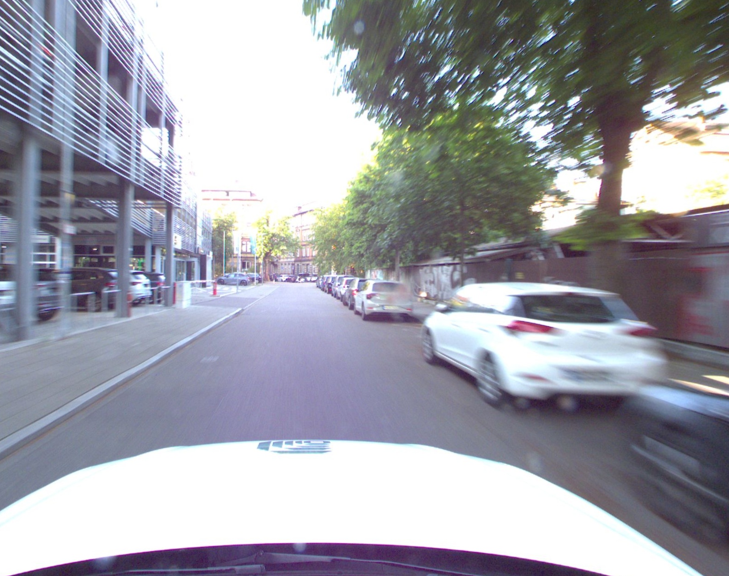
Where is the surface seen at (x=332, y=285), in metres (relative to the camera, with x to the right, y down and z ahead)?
(-2.61, -0.17, 33.99)

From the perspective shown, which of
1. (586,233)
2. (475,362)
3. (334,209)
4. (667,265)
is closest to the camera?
(475,362)

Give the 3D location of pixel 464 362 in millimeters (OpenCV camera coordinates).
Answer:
(1316, 1021, 6631)

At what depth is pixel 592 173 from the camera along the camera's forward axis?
33.8 ft

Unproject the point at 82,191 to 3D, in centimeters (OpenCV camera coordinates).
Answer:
(-1239, -414, 1770)

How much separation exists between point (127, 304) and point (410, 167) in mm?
10809

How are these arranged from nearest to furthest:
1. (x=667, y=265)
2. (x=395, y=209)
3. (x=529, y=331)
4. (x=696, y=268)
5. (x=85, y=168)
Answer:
(x=529, y=331)
(x=696, y=268)
(x=667, y=265)
(x=85, y=168)
(x=395, y=209)

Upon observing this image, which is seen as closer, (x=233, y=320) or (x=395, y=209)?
(x=233, y=320)

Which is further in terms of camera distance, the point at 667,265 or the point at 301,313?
the point at 301,313

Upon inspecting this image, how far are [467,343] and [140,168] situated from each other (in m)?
12.2

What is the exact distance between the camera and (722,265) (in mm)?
8324

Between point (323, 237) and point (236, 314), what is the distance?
3668 cm

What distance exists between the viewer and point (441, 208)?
15511 mm

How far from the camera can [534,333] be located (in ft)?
17.7

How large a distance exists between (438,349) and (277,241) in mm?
66892

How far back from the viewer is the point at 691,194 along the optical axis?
5172 centimetres

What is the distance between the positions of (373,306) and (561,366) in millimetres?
10387

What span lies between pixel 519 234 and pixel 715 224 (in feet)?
29.0

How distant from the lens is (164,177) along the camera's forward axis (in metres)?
16.9

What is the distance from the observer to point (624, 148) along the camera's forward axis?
32.0ft

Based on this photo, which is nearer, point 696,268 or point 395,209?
point 696,268

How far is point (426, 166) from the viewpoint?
42.0 feet

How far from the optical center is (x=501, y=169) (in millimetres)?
16012
